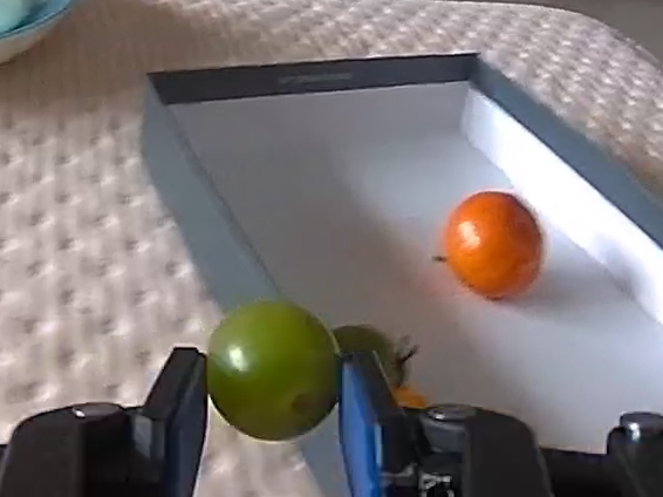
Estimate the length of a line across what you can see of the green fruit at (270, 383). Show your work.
Physical size: about 2.5 cm
Opposite edges: (266, 441), (278, 299)
Size in pixels = sqrt((278 - 266)^2 + (441 - 299)^2) = 143 px
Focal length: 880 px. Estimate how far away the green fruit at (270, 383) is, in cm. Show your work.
Depth = focal length * physical size / size in pixels = 880 * 2.5 / 143 = 15.4 cm
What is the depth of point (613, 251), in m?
0.35
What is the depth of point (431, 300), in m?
0.32
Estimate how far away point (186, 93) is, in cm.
37.3
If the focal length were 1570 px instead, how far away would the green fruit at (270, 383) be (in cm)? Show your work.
Depth = focal length * physical size / size in pixels = 1570 * 2.5 / 143 = 27.4 cm
